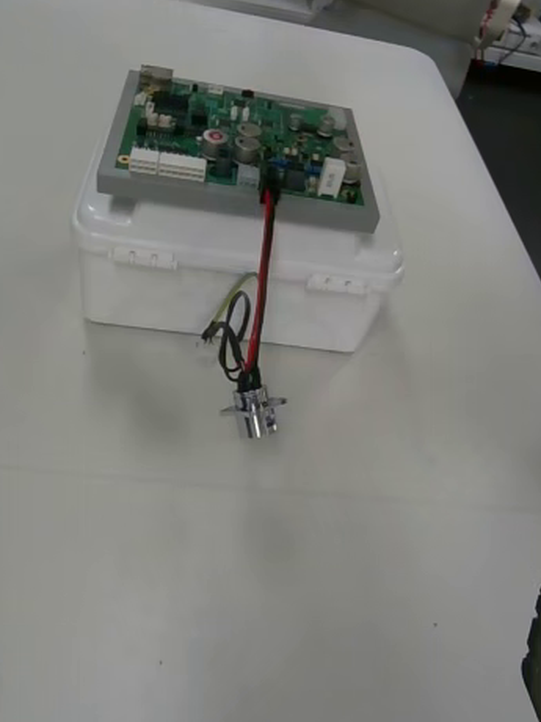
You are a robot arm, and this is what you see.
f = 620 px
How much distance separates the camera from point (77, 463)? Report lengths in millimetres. 426 mm.
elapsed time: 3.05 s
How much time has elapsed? The elapsed time is 3.05 s.
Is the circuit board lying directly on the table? No, it is resting on top of a white box.
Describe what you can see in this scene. A green circuit board on a grey base rests on top of a white plastic box, which sits on a white table. Red and black wires run from the board down to a shiny metal connector, and a few loose thinner wires hang beside them. Part of some other equipment shows in the top right corner.
